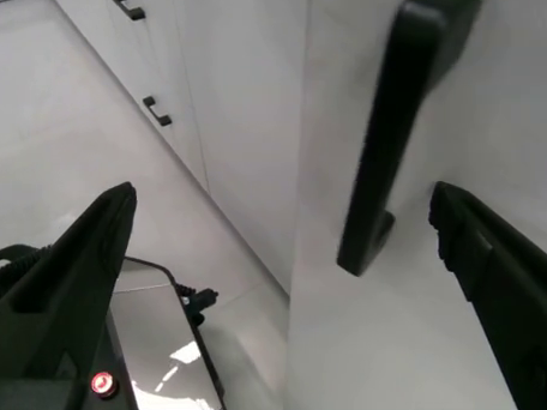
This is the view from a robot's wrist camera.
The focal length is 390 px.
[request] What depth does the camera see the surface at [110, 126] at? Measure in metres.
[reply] 1.045
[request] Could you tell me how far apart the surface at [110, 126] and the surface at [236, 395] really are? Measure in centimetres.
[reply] 77.0
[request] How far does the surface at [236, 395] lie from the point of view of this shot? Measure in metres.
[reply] 0.646
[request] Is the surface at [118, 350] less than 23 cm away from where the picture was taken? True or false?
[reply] false
